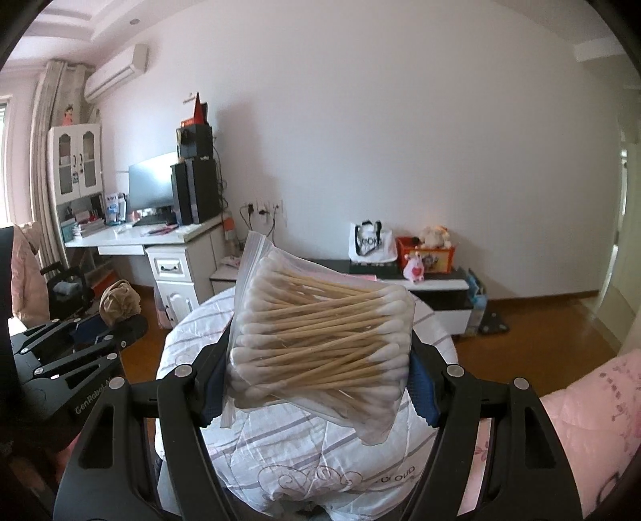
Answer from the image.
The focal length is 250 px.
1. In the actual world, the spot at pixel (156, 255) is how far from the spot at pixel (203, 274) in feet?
About 1.0 ft
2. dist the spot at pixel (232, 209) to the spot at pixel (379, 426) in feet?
About 5.4 ft
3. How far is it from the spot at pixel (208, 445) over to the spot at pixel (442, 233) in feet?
About 4.7 ft
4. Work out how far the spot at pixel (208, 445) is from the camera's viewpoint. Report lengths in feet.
About 0.7 ft
